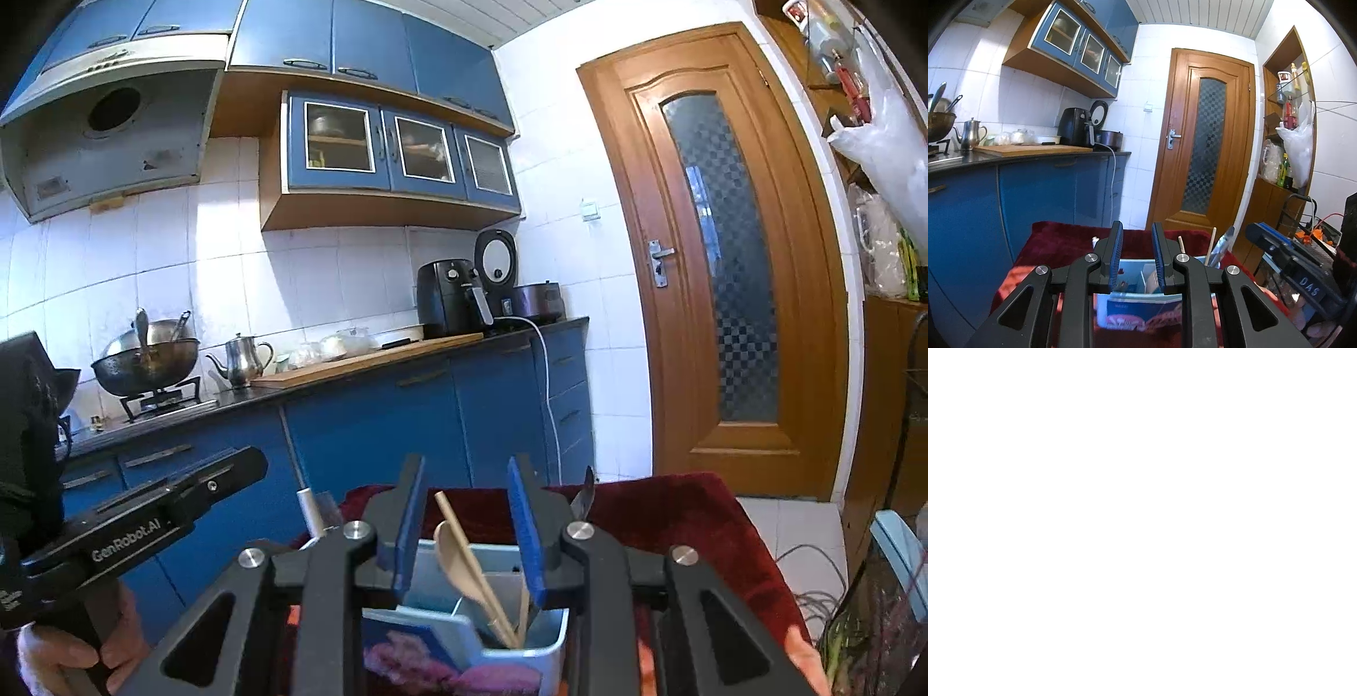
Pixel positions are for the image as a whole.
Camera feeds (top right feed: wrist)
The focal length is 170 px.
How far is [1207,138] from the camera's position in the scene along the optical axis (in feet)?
4.40

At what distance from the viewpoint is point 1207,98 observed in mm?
1270

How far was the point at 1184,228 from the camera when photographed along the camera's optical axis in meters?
1.51

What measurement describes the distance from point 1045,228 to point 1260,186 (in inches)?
55.05

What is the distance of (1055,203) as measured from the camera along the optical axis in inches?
28.82

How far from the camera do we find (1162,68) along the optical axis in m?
1.32

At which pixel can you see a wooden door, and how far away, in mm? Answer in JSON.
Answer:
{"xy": [1204, 144], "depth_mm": 1359}

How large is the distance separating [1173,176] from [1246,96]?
3.531 feet

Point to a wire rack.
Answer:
[1308,230]

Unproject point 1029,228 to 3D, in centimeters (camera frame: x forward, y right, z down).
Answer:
(57.5, -46.5, 19.3)

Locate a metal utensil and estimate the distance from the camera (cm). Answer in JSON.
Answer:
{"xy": [1223, 248], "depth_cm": 23.1}

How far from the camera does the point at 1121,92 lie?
4.847 feet

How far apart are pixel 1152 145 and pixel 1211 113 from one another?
62.7 centimetres

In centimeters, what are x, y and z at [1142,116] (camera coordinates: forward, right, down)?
(147.5, 3.0, -63.2)

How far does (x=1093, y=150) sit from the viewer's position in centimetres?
101.8

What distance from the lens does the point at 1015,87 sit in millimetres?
710

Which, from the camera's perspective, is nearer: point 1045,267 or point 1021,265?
point 1045,267

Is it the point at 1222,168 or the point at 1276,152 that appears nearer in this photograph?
the point at 1276,152

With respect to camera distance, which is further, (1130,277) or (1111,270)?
(1130,277)

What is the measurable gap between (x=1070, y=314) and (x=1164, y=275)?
0.155 ft
